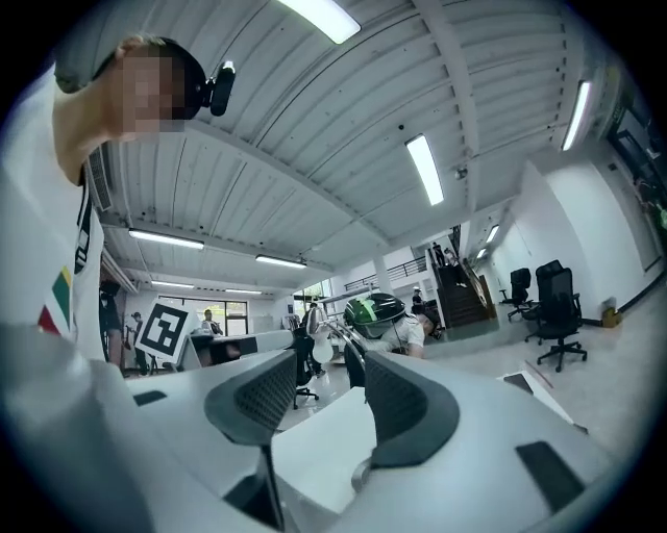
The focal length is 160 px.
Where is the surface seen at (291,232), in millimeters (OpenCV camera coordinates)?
(-779, -798, 2907)

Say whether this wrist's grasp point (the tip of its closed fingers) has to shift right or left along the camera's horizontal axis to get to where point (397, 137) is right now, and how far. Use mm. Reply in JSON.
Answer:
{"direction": "right", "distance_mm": 760}

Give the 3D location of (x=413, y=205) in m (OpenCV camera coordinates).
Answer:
(1.500, -1.275, 2.597)

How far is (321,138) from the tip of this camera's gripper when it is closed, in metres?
1.971

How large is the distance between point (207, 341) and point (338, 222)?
113.59 inches

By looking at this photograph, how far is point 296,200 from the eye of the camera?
7.137 feet

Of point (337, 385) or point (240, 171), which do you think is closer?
point (240, 171)

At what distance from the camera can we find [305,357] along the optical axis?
2.129 metres

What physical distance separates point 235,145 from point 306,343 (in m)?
2.582

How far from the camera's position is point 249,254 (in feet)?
9.931

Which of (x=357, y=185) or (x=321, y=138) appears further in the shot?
(x=357, y=185)

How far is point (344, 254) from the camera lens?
4163mm

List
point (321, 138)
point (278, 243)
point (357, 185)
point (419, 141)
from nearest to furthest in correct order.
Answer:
point (419, 141) < point (321, 138) < point (357, 185) < point (278, 243)

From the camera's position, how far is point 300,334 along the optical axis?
221.9 cm

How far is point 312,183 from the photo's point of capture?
1.879m

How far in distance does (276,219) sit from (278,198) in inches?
18.64

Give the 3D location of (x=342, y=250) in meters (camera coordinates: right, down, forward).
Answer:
(0.256, -0.600, 3.897)

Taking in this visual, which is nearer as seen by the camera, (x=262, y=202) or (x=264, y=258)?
(x=262, y=202)

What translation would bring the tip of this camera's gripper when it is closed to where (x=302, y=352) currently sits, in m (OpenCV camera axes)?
(-0.415, 1.072, 2.017)

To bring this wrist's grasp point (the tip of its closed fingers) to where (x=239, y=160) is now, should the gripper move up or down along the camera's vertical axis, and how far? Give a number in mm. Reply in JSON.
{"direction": "up", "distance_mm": 1338}

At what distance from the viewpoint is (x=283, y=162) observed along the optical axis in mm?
1577

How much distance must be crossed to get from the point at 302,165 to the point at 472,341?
4181 mm

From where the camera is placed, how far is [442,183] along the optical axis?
2089mm

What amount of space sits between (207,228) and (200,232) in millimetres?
212

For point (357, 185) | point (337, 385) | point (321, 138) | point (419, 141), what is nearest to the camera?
point (419, 141)

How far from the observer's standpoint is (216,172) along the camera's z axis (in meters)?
1.438

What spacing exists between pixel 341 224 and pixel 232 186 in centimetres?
190.6
